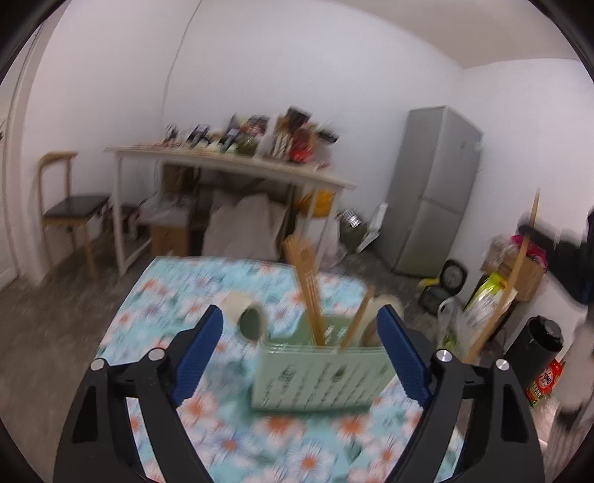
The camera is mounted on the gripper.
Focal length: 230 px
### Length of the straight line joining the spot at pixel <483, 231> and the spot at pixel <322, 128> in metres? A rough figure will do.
1.7 m

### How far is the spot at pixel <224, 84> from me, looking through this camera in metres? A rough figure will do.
1.7 m

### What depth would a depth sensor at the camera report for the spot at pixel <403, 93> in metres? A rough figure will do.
1.8 m

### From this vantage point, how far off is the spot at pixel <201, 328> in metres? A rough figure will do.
0.1 m

